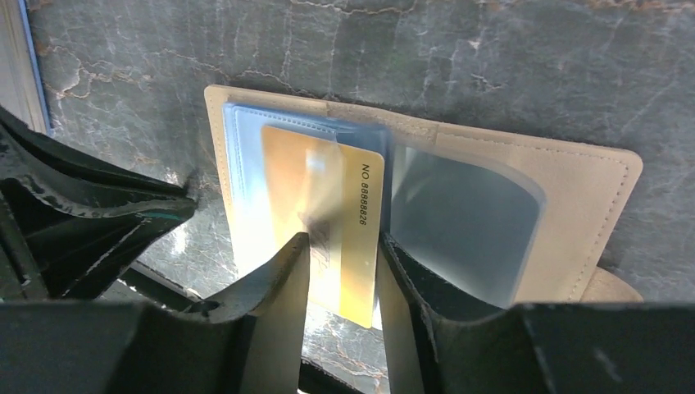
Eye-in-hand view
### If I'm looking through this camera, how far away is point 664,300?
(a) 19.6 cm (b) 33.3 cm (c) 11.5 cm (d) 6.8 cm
c

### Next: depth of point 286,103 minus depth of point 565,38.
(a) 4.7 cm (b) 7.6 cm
a

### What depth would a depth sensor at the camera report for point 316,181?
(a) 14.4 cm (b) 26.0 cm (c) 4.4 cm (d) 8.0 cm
a

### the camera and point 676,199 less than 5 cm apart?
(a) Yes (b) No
b

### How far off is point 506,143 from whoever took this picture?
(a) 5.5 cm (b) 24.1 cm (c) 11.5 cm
c

